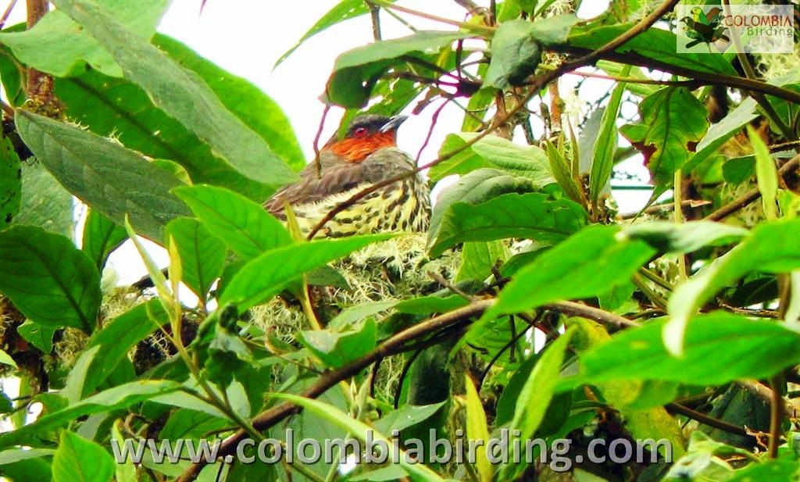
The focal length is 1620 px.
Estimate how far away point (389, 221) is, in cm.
116.1
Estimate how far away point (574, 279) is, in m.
0.56
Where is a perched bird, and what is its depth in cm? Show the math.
Position in the image: (354, 176)
Edges: (267, 208), (412, 169)
Size in pixels = sqrt((412 - 267)^2 + (208 - 169)^2) = 150 px
Actual size ≈ 11.5 cm
Distance = focal length * actual size / size in pixels = 1620 * 11.5 / 150 = 124.2 cm
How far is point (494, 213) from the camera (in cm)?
70.2
